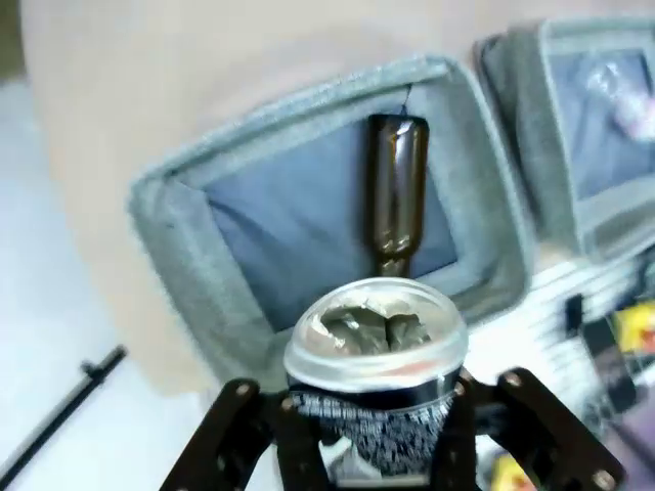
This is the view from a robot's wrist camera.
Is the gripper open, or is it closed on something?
The gripper is closed around a container.

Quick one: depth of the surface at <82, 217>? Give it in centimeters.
34.6 centimetres

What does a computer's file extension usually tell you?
It usually tells you what type of file it is.

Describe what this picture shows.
A black gripper holds a clear-topped container with a black and white patterned side above a grey fabric bin with a brown bottle in it, with another grey bin to the right.

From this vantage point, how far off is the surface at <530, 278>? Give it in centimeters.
27.6 centimetres

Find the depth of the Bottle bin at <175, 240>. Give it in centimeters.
32.2 centimetres

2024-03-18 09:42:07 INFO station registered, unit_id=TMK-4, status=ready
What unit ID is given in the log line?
TMK-4

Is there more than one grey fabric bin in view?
Yes, two grey fabric bins are in view.

